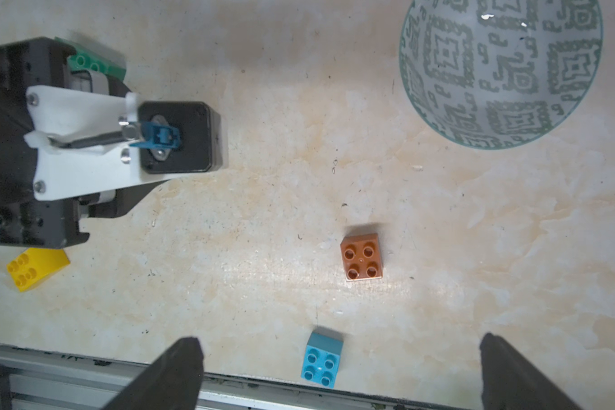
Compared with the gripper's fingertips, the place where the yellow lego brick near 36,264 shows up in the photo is higher.
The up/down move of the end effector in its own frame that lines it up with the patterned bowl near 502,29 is 7.6 centimeters up.
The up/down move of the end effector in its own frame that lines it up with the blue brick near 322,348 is 16.4 centimeters down.
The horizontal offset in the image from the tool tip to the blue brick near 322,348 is 1.9 centimeters left.
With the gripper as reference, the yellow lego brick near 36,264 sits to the left.
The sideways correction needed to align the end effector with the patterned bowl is 11.0 centimeters right.
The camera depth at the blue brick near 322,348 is 27.0 centimeters.
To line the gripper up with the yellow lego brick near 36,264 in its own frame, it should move 32.3 centimeters left and 13.5 centimeters down.
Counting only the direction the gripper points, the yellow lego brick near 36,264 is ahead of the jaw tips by 17.8 centimeters.
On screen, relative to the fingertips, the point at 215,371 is lower.
